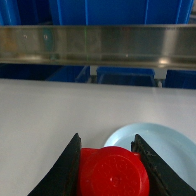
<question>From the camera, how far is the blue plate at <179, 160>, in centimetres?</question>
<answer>29.8</answer>
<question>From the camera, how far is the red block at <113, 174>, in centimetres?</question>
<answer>6.6</answer>
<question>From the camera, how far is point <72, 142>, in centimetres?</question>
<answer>8.3</answer>
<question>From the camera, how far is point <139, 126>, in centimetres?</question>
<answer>34.8</answer>
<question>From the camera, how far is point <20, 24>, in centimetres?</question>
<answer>43.7</answer>
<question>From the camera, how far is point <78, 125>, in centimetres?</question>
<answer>38.0</answer>
